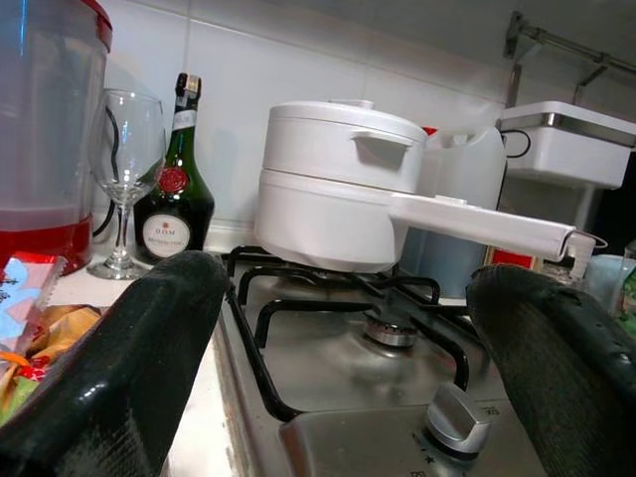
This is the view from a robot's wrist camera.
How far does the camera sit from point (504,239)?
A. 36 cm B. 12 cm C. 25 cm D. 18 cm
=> A
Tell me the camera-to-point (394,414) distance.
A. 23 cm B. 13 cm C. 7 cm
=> A
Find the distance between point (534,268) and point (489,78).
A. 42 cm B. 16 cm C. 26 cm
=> A
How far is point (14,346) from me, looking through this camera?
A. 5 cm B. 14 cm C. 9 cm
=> B
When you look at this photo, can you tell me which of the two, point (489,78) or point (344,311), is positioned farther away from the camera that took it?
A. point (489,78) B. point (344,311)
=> A
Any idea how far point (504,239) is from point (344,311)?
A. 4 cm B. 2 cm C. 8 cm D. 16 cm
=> D
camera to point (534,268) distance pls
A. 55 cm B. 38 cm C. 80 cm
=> A
